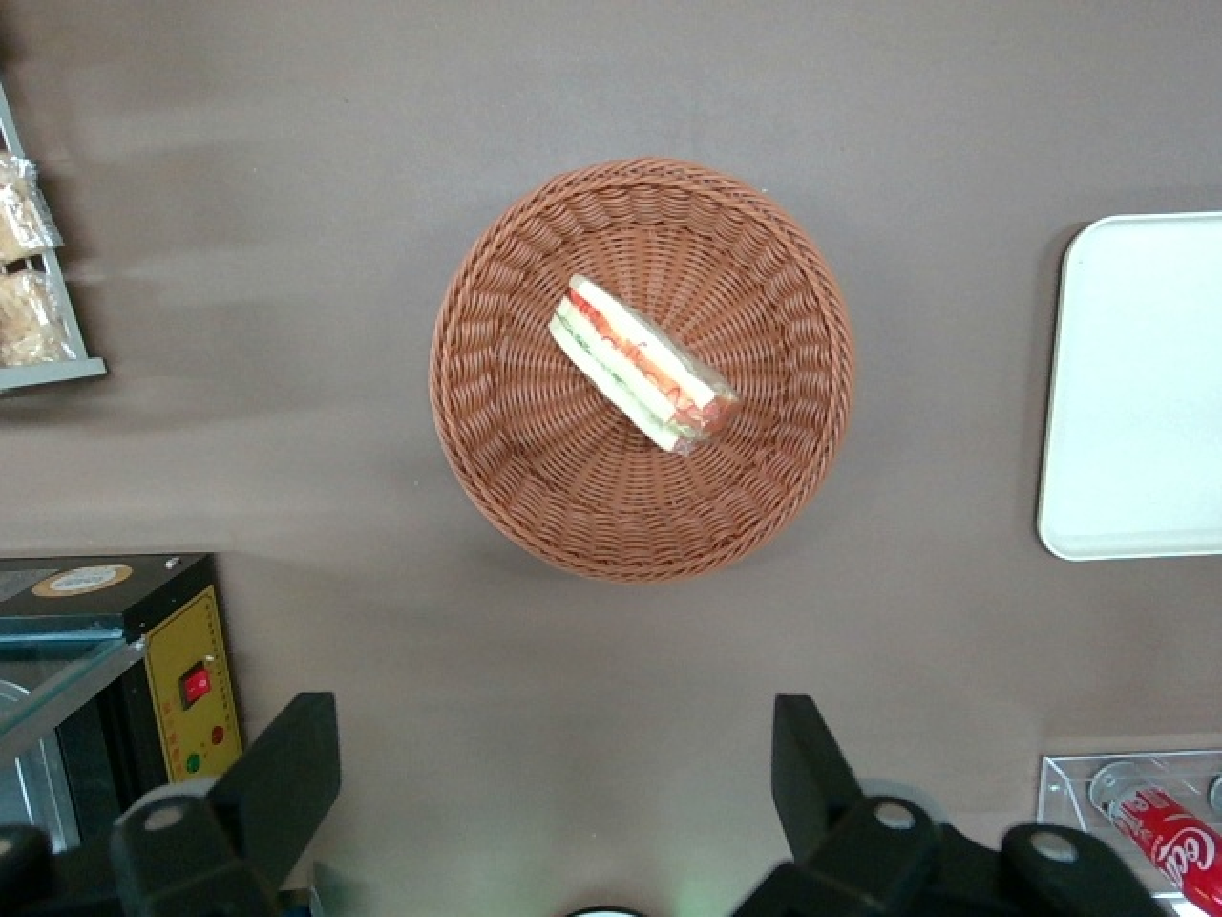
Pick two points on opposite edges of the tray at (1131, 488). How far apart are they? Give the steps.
True size ≈ 26.8 cm
Opposite edges: (1130, 216), (1130, 556)
Size in pixels = 556 - 216 = 340 px
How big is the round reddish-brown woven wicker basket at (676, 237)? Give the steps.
True size ≈ 28.9 cm
Opposite edges: (438, 422), (846, 320)
Size in pixels = √((846 - 438)² + (422 - 320)²) = 421 px
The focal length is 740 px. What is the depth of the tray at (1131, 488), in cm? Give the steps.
Distance from the camera = focal length × true size / size in pixels = 740 × 26.8 / 340 = 58.3 cm
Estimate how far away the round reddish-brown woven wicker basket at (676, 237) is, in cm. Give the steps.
Distance from the camera = focal length × true size / size in pixels = 740 × 28.9 / 421 = 50.8 cm
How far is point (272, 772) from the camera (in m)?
0.120
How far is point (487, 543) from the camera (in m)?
0.597
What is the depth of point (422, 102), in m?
0.520
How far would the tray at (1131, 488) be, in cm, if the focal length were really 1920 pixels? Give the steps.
Distance from the camera = focal length × true size / size in pixels = 1920 × 26.8 / 340 = 151.3 cm
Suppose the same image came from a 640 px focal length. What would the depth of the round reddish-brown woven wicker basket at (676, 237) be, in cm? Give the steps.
Distance from the camera = focal length × true size / size in pixels = 640 × 28.9 / 421 = 43.9 cm
